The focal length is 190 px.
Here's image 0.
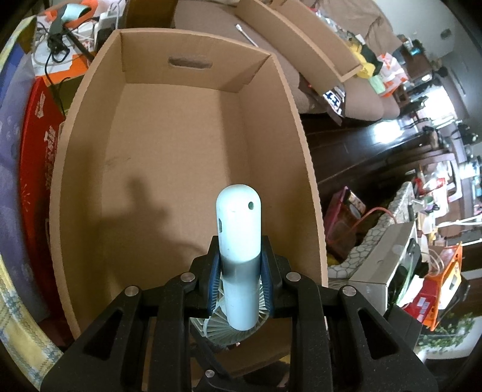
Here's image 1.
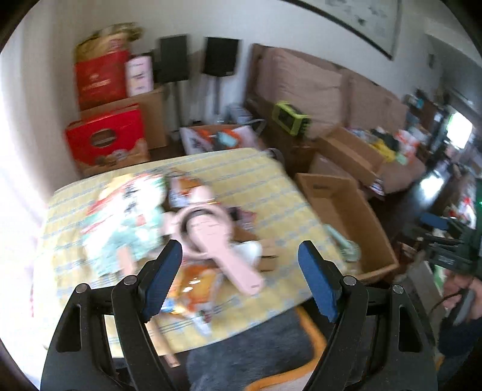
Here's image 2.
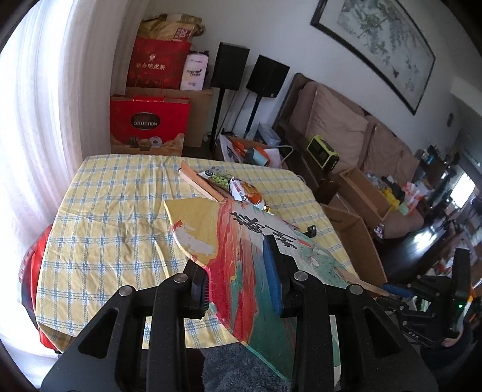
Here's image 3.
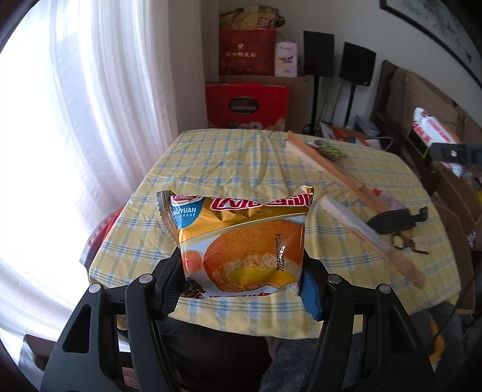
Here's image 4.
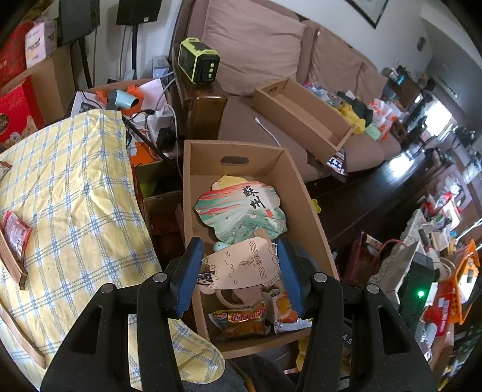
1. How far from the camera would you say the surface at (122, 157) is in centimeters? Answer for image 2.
37.7 cm.
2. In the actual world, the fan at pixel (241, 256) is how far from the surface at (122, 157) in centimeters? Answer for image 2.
40.8 cm.
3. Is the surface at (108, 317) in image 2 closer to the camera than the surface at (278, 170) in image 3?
Yes.
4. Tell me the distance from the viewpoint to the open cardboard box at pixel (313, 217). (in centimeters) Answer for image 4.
33.6 cm.
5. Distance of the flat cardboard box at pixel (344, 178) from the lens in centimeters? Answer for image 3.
27.1 cm.
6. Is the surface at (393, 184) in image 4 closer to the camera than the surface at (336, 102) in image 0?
No.
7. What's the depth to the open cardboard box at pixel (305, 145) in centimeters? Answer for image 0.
19.3 cm.
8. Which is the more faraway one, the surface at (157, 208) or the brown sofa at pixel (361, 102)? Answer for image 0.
The brown sofa at pixel (361, 102).
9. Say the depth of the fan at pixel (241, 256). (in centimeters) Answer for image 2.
11.1 cm.
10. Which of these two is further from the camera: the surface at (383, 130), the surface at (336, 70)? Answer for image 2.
The surface at (383, 130).
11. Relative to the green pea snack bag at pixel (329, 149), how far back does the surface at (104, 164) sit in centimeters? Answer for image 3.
6.8 cm.
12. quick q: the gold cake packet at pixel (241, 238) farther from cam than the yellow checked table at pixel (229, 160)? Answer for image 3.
No.
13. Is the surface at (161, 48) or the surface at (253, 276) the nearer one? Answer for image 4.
The surface at (253, 276).
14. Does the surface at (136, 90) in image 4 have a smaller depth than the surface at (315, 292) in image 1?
No.
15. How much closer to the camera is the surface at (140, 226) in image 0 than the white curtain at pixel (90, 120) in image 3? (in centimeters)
8.7 cm.
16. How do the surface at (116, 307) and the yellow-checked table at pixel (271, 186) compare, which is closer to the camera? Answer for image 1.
The surface at (116, 307).
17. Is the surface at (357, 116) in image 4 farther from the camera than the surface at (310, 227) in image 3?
Yes.
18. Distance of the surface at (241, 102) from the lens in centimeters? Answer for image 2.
107.9 cm.
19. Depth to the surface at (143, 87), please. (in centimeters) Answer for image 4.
54.6 cm.
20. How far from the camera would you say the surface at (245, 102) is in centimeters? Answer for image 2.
107.8 cm.
